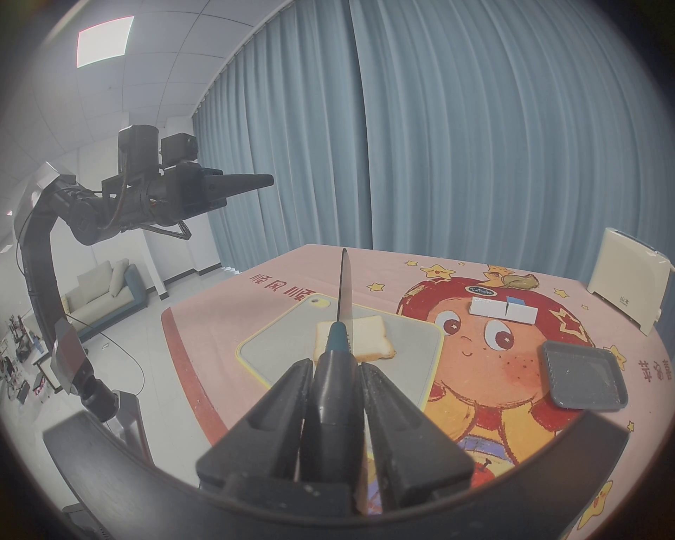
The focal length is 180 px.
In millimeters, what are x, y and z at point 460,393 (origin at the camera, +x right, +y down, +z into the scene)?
(131, 133, 149)

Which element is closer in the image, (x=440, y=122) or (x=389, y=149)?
(x=440, y=122)

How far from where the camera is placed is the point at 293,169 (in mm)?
1307

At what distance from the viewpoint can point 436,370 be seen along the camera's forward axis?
0.592ft

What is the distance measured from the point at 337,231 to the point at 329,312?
1.00m

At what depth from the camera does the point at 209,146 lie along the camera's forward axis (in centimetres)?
200.4

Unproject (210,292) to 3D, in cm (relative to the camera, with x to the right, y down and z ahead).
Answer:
(-34.8, 6.4, 43.8)

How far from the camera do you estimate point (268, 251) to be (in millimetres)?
1938

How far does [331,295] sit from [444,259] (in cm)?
34.6

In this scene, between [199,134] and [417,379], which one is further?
[199,134]

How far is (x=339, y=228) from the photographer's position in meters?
1.24

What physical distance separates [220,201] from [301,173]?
1.30 metres

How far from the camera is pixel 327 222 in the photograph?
1325 mm

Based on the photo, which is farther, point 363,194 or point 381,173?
point 363,194

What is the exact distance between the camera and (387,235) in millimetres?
1063

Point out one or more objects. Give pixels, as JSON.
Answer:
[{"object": "plate", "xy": [581, 377]}]

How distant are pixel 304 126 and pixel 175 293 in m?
3.04

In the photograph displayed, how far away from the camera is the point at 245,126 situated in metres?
1.39
